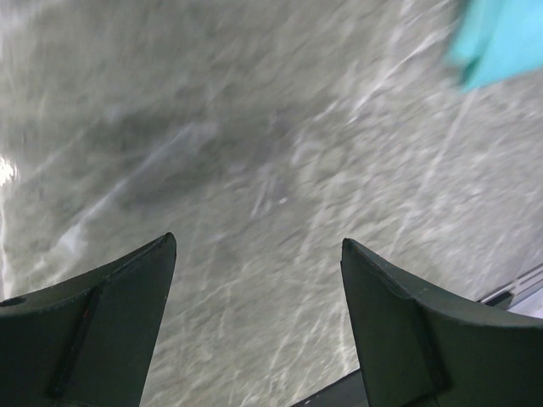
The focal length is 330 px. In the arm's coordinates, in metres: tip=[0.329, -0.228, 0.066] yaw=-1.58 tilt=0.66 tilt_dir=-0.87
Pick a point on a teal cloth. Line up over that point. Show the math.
Teal cloth: pixel (496, 46)
Spot straight below the gripper: (213, 199)
Error right in the image ≈ 0.199 m
Error up in the image ≈ 0.080 m
Image right, in the arm's axes = (cos(yaw), sin(yaw)) = (cos(-1.58), sin(-1.58)) = (-0.009, -1.000)
Image up, in the arm's axes = (-sin(yaw), cos(yaw)) = (1.000, -0.009)
Move = error right × image right + error up × image up = 0.199 × (-0.009, -1.000) + 0.080 × (1.000, -0.009) = (0.078, -0.200) m
Goal = tip + move = (0.329, -0.228) + (0.078, -0.200) = (0.407, -0.428) m
Distance to move = √(0.078² + (-0.200)²) = 0.215 m
Lined up before moving (within 0.02 m)? 0.215 ≥ 0.02, so no
